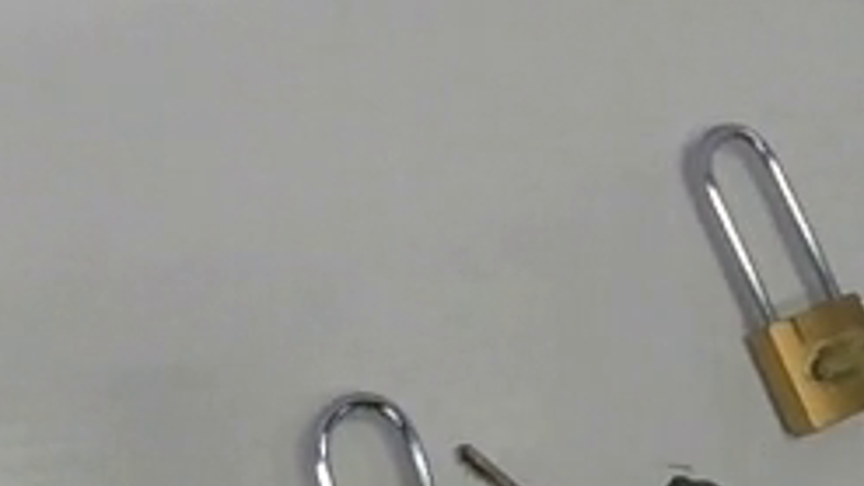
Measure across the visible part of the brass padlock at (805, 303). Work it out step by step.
True span ≈ 7.5 cm
Endpoints: (725, 126), (855, 413)
Span in the image = √((855 - 725)² + (413 - 126)²) = 315 px
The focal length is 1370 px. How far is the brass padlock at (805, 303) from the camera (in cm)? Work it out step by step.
Distance = focal length × true span / span in the image = 1370 × 7.5 / 315 = 32.6 cm
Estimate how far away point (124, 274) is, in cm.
26.7
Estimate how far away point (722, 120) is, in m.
0.330
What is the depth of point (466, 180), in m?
0.300
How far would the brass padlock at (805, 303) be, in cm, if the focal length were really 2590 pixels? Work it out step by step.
Distance = focal length × true span / span in the image = 2590 × 7.5 / 315 = 61.7 cm
